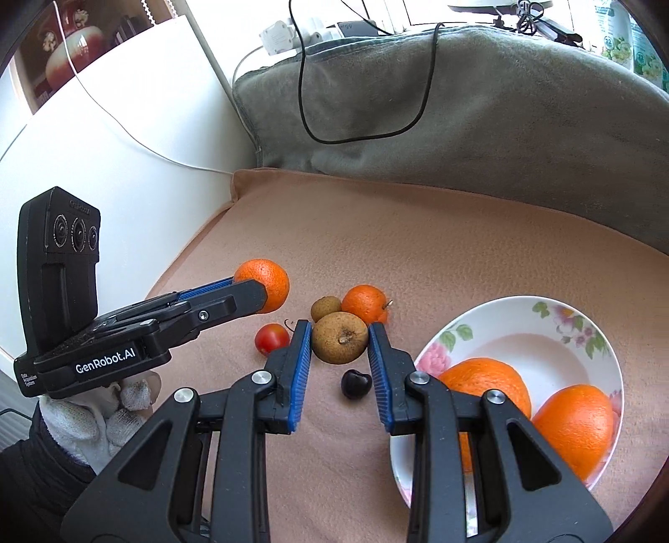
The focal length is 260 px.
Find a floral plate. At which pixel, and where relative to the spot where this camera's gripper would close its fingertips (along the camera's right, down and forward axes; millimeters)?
(522, 318), offset (137, 4, 22)

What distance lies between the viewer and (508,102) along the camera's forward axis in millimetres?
147

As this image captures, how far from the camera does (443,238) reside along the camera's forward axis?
0.814 ft

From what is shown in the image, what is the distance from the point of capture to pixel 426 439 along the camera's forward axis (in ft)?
0.169

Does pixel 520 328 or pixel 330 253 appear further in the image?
pixel 330 253

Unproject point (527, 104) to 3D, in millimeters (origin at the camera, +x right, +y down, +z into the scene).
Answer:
(158, -131, 136)

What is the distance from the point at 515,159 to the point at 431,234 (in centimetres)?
11.9

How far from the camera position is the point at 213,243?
1.266ft

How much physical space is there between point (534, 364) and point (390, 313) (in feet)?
0.437

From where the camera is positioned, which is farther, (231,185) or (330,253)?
(231,185)

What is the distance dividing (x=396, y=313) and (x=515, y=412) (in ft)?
0.535

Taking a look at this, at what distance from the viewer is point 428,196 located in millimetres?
283

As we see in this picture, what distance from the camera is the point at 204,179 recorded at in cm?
39.1

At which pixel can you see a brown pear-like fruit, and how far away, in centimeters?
(340, 338), 10.8 centimeters

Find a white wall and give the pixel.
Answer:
(126, 145)

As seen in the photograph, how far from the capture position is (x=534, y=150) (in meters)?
0.162

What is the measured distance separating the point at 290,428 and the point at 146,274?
16.46 inches

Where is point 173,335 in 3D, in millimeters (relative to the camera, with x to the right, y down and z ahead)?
(-71, 32, 94)

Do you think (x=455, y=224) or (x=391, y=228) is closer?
(x=455, y=224)

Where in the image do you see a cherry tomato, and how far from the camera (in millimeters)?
(271, 338), 216 millimeters

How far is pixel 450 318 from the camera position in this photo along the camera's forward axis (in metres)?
0.197

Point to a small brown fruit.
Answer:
[326, 308]

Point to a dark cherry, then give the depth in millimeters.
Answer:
(355,384), 174 millimeters
